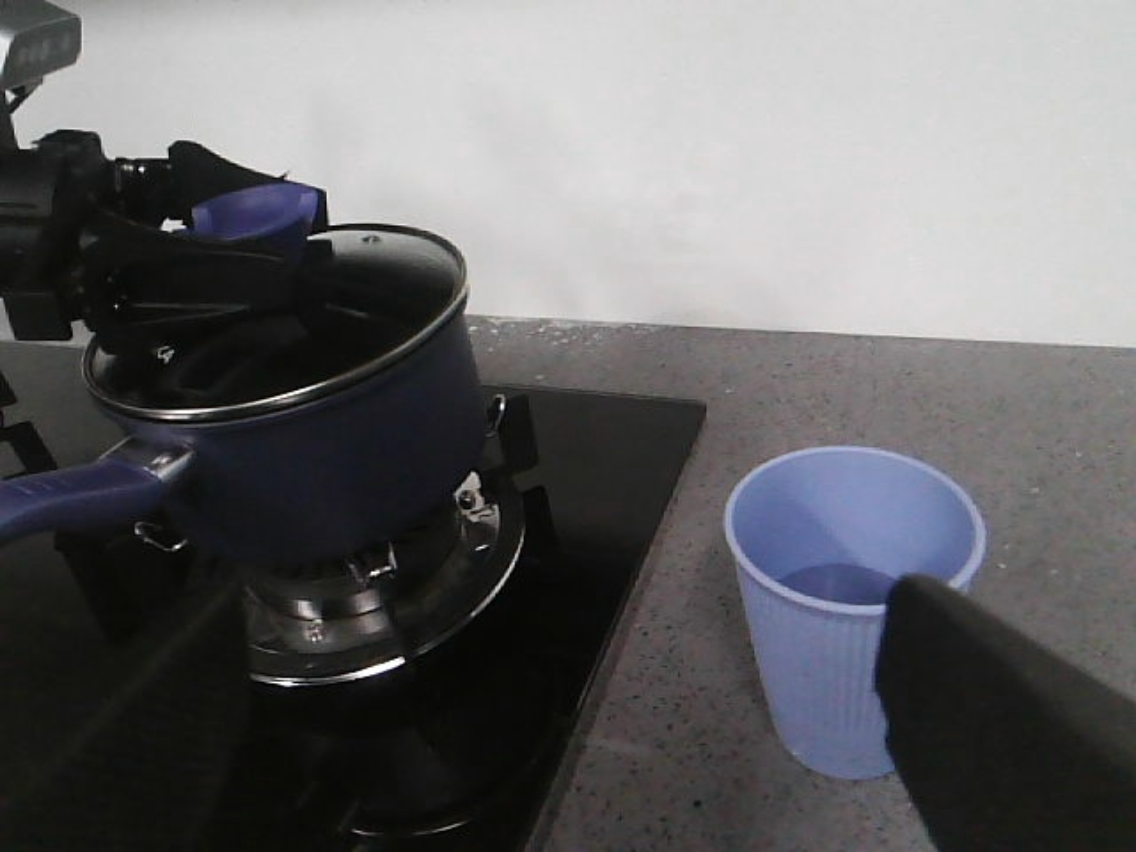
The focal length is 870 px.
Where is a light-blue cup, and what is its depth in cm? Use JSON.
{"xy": [835, 620], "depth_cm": 26.1}
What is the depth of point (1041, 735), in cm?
8.3
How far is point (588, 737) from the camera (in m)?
0.36
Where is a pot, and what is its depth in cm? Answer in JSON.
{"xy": [318, 460], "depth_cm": 31.8}
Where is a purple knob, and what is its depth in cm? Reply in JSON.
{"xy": [256, 213], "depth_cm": 35.3}
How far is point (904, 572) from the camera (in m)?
0.32
